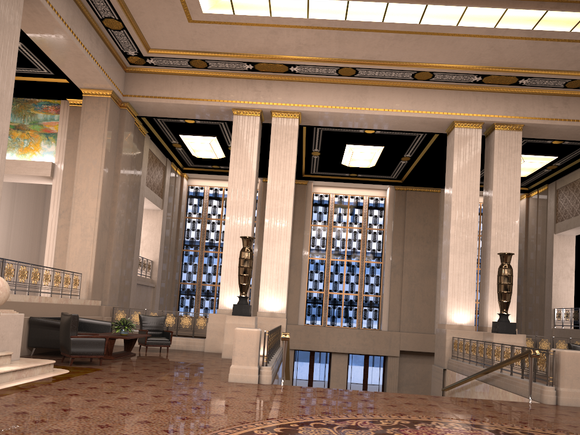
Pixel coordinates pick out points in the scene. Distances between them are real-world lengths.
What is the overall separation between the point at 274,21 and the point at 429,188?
35.5ft

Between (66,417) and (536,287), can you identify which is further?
(536,287)

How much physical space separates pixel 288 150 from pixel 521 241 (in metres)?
11.4

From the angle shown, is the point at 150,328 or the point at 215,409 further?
the point at 150,328

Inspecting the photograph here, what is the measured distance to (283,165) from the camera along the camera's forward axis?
13.5 metres

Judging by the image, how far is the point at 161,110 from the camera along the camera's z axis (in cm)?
1427

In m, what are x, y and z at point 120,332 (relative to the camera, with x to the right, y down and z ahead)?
(-3.31, 2.25, 9.77)

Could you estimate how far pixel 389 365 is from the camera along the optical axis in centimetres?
1864

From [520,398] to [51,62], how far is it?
38.7 feet

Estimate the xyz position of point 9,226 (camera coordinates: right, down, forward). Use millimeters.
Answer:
(-10184, 334, 18577)

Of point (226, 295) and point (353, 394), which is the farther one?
point (226, 295)

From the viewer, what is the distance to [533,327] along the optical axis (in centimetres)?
1836

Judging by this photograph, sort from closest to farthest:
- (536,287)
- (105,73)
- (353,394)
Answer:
(353,394)
(105,73)
(536,287)

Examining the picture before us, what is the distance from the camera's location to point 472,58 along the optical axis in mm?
12415

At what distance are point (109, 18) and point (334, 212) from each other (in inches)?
452

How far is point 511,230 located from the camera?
13050mm

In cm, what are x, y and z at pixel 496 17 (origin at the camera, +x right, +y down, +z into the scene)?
(417, -401, 1081)

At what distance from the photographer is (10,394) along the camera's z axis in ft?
17.5

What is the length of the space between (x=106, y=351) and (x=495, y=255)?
9488mm

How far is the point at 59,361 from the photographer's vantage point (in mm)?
8439

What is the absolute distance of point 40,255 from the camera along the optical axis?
20.7 m

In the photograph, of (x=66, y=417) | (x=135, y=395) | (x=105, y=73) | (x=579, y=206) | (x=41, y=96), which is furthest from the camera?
(x=579, y=206)

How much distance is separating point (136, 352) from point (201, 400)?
19.3 feet
